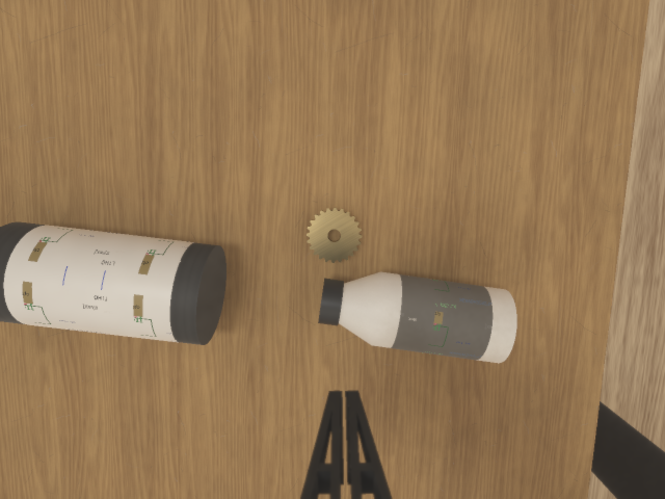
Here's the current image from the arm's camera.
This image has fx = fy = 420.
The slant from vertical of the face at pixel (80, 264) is 59°.
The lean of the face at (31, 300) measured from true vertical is 76°.
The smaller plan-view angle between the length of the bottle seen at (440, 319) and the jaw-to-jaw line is 9°.
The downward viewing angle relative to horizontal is 82°.
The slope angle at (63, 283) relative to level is 9°.
